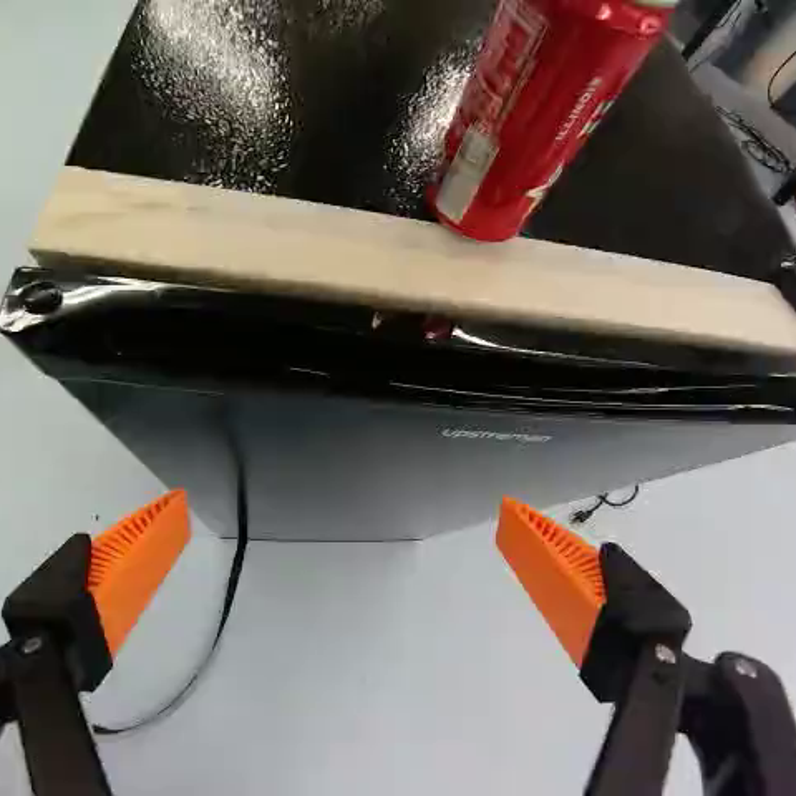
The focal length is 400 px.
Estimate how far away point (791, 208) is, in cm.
203.1
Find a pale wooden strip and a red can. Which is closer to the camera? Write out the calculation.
Pale wooden strip: pixel (380, 262), depth ≈ 19.4 cm
Red can: pixel (538, 108), depth ≈ 14.8 cm
Depths: 14.8 < 19.4
Closer: red can
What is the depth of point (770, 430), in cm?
24.5
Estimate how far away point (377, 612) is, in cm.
88.9
